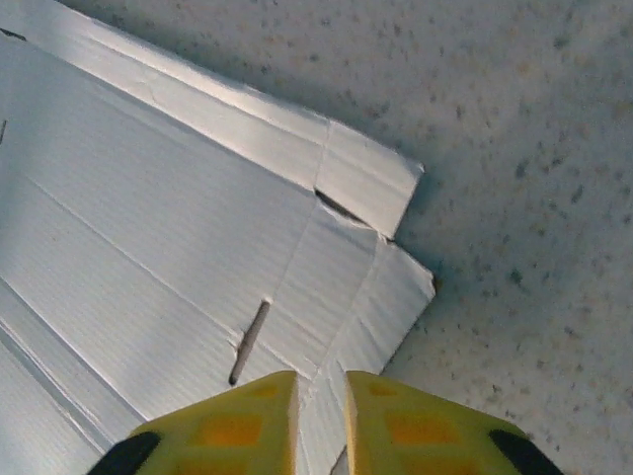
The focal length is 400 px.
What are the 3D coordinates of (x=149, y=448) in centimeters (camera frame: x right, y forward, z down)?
(-2.5, 5.8, 3.2)

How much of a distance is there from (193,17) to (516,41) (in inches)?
4.97

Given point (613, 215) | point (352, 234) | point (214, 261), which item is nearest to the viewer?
point (613, 215)

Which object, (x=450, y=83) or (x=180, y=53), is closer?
(x=450, y=83)

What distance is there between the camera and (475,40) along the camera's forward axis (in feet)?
0.398

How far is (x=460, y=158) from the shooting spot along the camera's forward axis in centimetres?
12.4

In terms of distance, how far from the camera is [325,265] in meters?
0.143

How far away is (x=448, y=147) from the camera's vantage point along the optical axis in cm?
12.5

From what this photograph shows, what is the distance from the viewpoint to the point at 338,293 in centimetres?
14.1

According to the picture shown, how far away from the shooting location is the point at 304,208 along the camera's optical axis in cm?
14.6

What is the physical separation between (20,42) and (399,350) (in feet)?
0.838

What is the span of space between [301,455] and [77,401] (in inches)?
5.11

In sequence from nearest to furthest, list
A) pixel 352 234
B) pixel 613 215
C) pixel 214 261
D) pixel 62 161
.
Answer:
pixel 613 215, pixel 352 234, pixel 214 261, pixel 62 161

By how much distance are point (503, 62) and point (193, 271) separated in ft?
0.448

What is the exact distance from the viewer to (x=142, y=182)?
180 mm

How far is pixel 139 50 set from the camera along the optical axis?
7.09 inches

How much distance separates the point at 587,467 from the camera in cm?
11.0

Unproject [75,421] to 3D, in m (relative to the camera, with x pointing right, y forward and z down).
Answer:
(-0.126, 0.203, 0.096)

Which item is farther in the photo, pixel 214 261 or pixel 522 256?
pixel 214 261

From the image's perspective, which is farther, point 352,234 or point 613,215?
point 352,234

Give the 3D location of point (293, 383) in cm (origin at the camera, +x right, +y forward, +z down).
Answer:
(-0.5, 8.1, 3.0)

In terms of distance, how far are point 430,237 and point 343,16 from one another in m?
0.083

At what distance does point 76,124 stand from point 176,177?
2.91 inches
